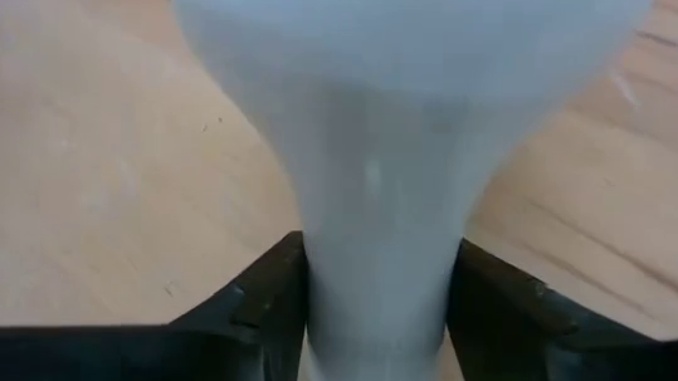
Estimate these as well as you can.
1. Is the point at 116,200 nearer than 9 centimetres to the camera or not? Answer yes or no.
No.
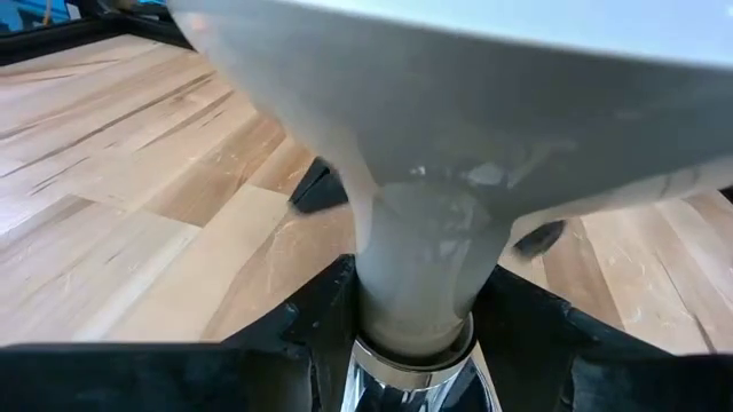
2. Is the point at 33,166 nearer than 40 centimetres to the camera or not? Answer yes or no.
Yes.
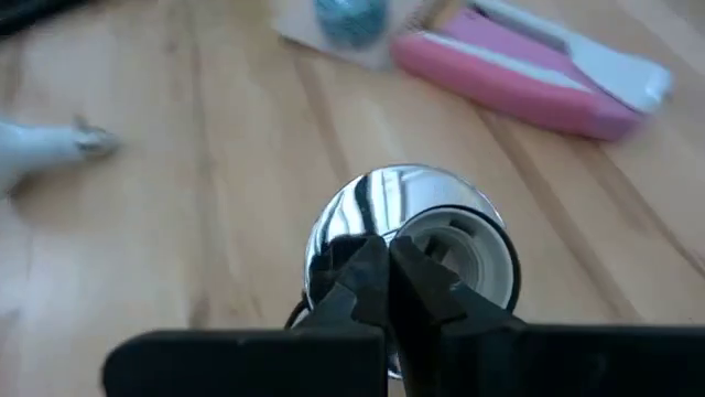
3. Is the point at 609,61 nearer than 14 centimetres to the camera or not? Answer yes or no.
No.
